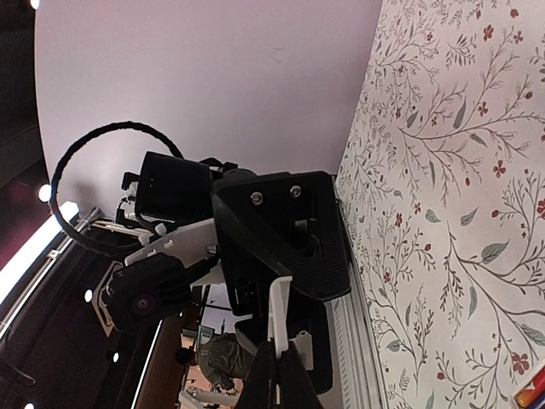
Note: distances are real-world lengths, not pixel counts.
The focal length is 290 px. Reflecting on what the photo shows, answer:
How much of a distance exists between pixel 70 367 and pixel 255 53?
12.357ft

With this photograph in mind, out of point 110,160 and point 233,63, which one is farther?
point 110,160

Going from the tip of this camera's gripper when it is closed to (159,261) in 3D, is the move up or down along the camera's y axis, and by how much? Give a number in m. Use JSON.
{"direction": "up", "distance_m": 0.018}

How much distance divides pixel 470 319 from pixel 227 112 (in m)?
0.659

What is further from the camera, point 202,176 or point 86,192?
point 86,192

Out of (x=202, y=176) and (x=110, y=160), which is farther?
(x=110, y=160)

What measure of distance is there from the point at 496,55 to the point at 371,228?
312 mm

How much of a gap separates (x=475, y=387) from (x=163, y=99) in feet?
2.603

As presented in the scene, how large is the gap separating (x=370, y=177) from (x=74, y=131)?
823 millimetres

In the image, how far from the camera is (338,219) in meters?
0.135

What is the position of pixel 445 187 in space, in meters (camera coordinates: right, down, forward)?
(0.174, -0.016, 0.260)

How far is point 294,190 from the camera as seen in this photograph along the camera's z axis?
0.154 metres

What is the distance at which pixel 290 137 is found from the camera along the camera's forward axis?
719 mm

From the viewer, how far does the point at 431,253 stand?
26.7cm

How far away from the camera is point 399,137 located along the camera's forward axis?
0.383 meters

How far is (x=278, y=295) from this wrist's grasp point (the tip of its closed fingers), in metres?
0.022

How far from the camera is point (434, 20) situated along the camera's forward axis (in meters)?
0.288

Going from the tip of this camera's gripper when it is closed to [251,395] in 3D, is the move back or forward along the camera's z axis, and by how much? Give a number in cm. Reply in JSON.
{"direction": "back", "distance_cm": 2.9}

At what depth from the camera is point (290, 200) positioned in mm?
153

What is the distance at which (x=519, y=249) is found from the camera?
0.151 meters

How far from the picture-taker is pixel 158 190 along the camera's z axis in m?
0.217

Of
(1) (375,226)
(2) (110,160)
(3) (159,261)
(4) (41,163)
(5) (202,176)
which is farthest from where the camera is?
(4) (41,163)

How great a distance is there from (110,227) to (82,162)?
23.6 centimetres

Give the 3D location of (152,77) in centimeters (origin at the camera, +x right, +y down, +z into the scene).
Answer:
(-30.6, -31.6, 64.5)

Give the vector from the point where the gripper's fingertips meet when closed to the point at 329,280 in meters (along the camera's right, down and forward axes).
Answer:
(0.020, -0.023, 0.014)

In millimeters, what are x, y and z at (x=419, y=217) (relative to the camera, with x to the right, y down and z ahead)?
(166, 16, 304)

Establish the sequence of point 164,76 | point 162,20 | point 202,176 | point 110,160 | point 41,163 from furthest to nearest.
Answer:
1. point 41,163
2. point 110,160
3. point 164,76
4. point 162,20
5. point 202,176
